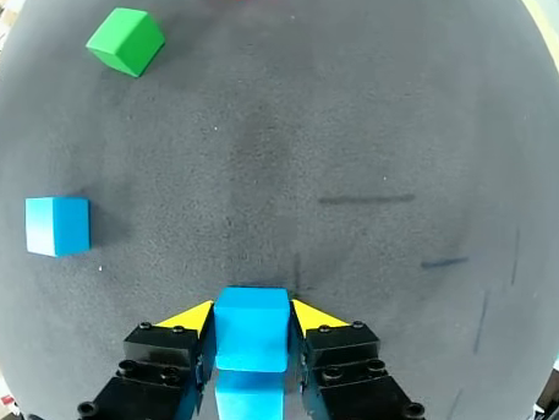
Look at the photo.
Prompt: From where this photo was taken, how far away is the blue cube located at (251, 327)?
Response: 3.5in

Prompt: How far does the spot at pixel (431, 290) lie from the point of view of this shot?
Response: 4.8in

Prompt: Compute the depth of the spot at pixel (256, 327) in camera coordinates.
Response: 3.5in

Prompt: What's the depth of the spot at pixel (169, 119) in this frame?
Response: 4.7in

